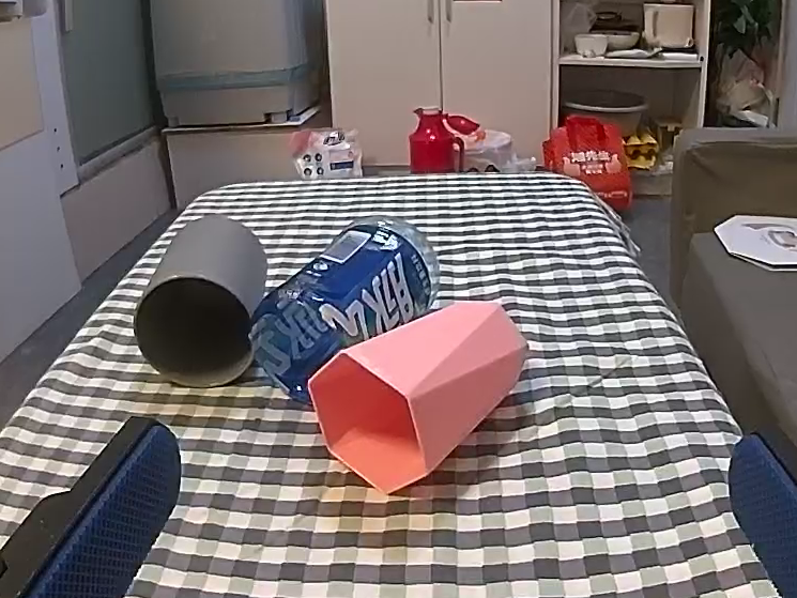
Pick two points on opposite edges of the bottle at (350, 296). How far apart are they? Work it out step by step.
Real size ≈ 11.8 cm
Opposite edges: (260, 366), (426, 239)
Size in pixels = √((426 − 260)² + (366 − 239)²) = 209 px
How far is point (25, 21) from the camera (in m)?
1.278
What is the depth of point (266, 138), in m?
1.998
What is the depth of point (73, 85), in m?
1.561
